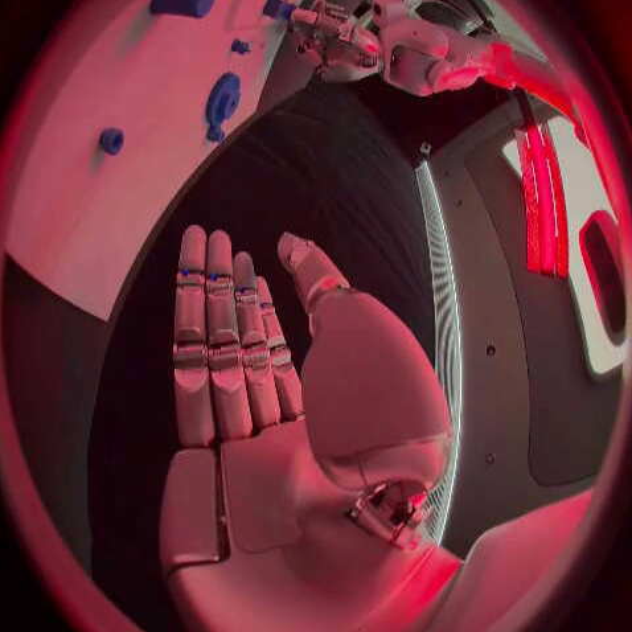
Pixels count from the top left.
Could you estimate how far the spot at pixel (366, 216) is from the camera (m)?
approx. 1.08 metres

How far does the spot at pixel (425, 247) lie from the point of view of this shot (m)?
approx. 1.58 metres

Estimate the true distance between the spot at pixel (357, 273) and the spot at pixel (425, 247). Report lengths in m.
approx. 1.16 metres

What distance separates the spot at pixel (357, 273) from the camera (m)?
approx. 0.93 metres

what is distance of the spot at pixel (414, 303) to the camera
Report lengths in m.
approx. 1.23 metres

